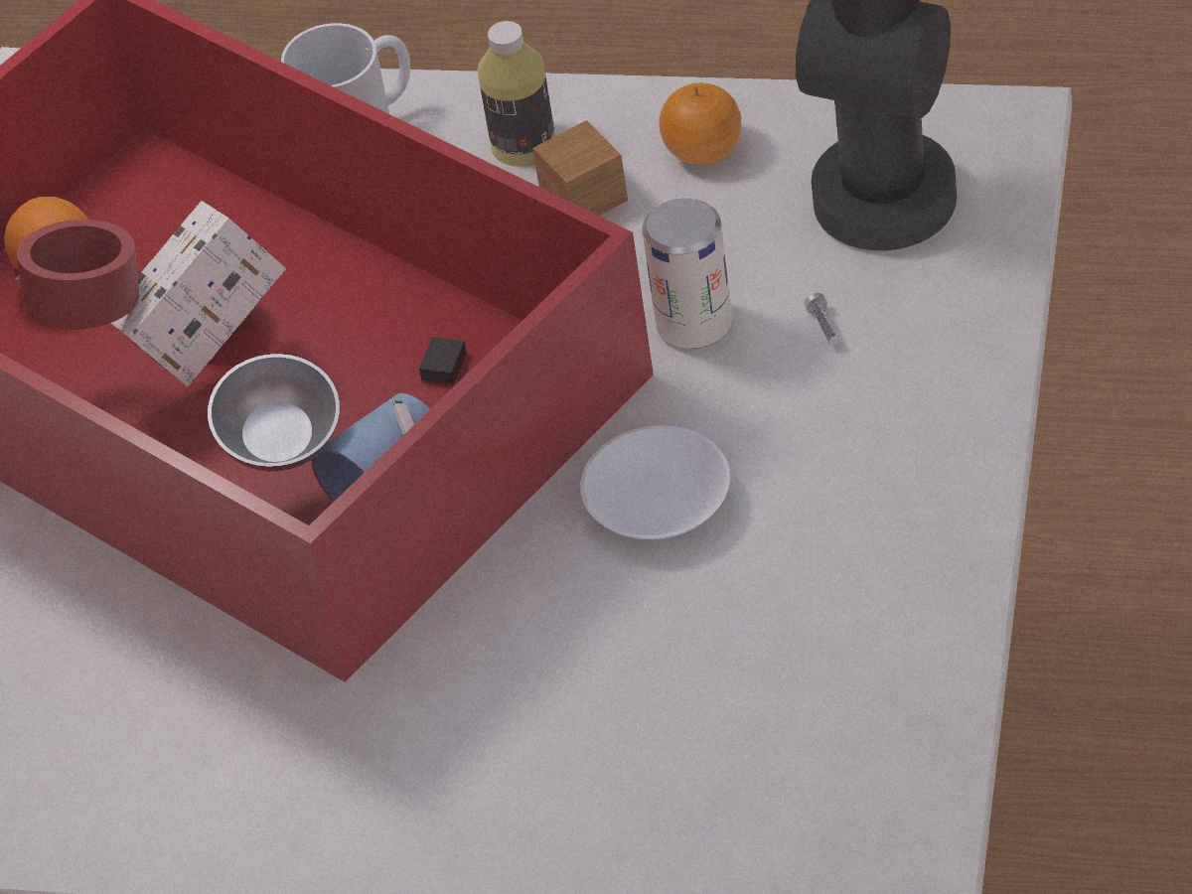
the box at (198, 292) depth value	3.27 meters
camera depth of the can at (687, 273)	3.26 meters
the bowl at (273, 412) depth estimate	3.23 meters
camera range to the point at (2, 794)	3.09 meters
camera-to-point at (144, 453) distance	3.09 meters
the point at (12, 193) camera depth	3.49 meters
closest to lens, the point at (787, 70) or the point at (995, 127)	the point at (995, 127)
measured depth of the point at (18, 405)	3.19 meters
